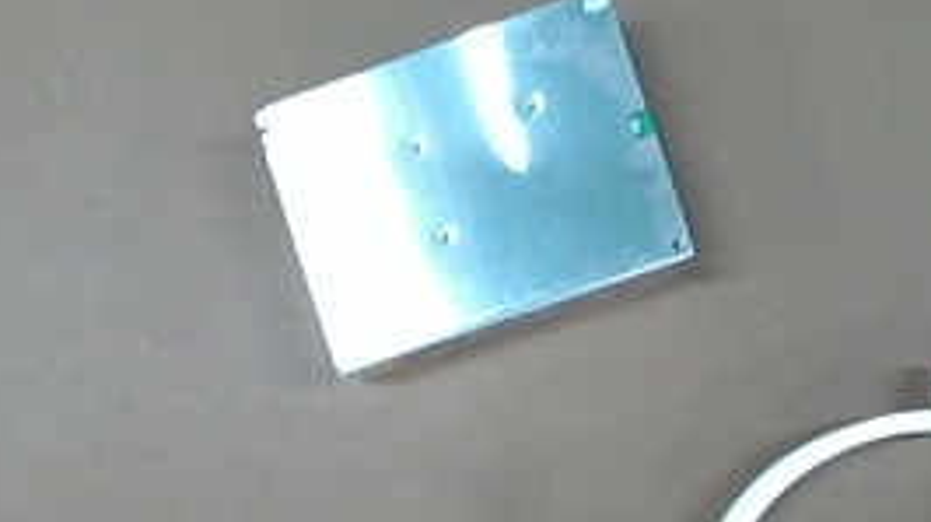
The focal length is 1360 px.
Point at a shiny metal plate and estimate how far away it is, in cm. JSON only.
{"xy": [477, 180], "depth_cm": 47.1}
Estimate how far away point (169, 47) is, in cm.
52.5
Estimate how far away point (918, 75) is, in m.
0.488
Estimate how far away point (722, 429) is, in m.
0.500
